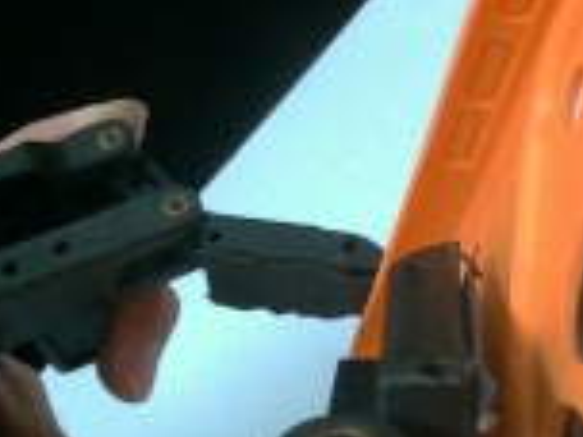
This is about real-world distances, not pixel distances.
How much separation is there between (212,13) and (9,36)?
24.6cm

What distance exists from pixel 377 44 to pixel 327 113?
0.055 m

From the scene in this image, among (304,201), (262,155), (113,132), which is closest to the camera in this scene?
(113,132)

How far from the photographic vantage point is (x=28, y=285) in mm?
168

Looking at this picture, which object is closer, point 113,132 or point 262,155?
point 113,132

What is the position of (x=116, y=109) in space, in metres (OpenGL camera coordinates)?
(-0.037, 0.024, -0.193)

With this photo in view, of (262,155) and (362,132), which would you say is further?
(262,155)

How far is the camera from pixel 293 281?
0.172 meters

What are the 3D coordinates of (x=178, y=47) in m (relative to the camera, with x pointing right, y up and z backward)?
(-0.134, 0.210, -1.075)

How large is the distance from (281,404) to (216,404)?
4.5 cm

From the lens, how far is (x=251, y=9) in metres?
1.119

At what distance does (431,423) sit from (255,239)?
99mm

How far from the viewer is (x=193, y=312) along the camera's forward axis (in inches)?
18.32

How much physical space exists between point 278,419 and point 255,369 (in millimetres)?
40

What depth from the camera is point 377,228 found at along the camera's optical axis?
1.296 ft

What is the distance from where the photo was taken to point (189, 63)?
1086 millimetres

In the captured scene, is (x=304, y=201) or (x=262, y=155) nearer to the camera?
(x=304, y=201)

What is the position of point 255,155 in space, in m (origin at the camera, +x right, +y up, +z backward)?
(-0.020, 0.039, -0.535)

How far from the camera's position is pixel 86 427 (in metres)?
0.465

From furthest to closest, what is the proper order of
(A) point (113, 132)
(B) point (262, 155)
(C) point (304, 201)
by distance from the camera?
(B) point (262, 155), (C) point (304, 201), (A) point (113, 132)

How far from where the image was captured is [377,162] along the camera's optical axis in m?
0.432

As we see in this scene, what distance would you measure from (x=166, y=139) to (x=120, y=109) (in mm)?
903

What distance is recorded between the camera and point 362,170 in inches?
17.18
